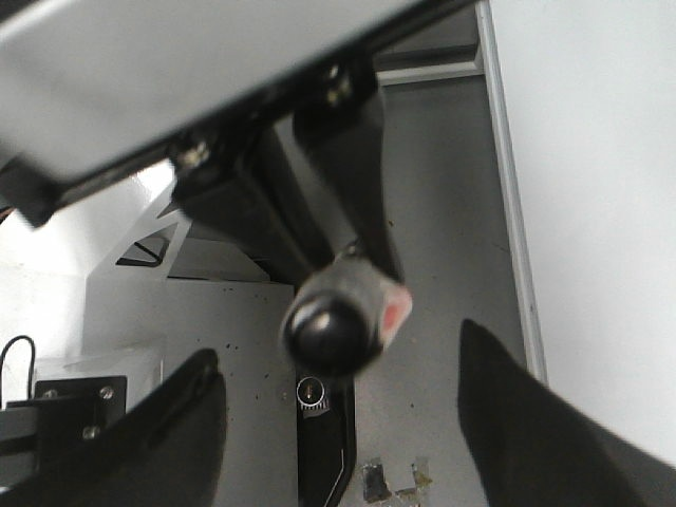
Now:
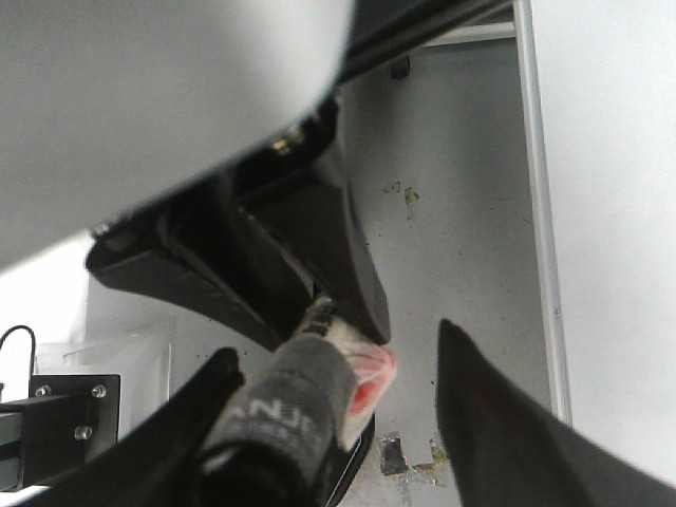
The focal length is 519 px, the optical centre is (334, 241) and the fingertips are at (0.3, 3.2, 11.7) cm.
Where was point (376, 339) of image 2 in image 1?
[395, 277]
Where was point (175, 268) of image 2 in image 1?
[245, 203]
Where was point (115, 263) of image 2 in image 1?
[202, 194]
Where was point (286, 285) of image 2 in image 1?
[318, 238]
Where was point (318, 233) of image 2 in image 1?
[359, 177]
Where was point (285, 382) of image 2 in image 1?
[345, 274]
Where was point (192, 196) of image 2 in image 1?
[262, 139]
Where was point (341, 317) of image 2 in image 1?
[368, 257]
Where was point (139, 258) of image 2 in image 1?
[221, 190]
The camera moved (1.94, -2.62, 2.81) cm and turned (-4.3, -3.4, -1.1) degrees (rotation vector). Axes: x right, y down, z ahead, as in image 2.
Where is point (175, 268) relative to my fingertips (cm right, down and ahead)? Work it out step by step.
In image 1: (245, 203)
Lens distortion: small
With the camera's turn undone = (245, 203) rotated by (4.3, 3.4, 1.1) degrees = (277, 163)
Disparity in y = 163 - 268 = -105 px
Pixels from centre = 163 - 241 = -78 px
Depth = (focal length * move down - pixels from centre * move ahead) / disparity = (519 * (-2.62) - (-78) * 2.81) / (-105) = (-1359.78 - (-219.18)) / (-105) = -1140.6 / (-105) = 10.9 cm
Right of the camera = (x - centre x) * depth / focal length = (175 - 334) * 10.9 / 519 = -3.3 cm
Down from the camera = (y - centre y) * depth / focal length = (268 - 241) * 10.9 / 519 = 0.6 cm
From the fingertips = (right, down, depth) - fingertips = (-3.3, 0.6, 10.9) - (0.3, 3.2, 11.7) = (-3.6, -2.6, -0.8) cm
Between the fingers? no
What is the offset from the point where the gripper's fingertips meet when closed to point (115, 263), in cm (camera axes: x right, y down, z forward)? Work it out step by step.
In image 1: (202, 194)
Lens distortion: small
With the camera's turn undone = (202, 194) rotated by (4.3, 3.4, 1.1) degrees = (235, 153)
Disparity in x = 235 - 115 = 120 px
Pixels from centre = 235 - 334 = -99 px
Depth = (focal length * move right - pixels from centre * move ahead) / disparity = (519 * 1.94 - (-99) * 2.81) / 120 = (1006.86 - (-278.19)) / 120 = 1285.05 / 120 = 10.7 cm
Right of the camera = (x - centre x) * depth / focal length = (115 - 334) * 10.7 / 519 = -4.5 cm
Down from the camera = (y - centre y) * depth / focal length = (263 - 241) * 10.7 / 519 = 0.5 cm
From the fingertips = (right, down, depth) - fingertips = (-4.5, 0.5, 10.7) - (0.3, 3.2, 11.7) = (-4.8, -2.7, -1.0) cm
Between the fingers? no
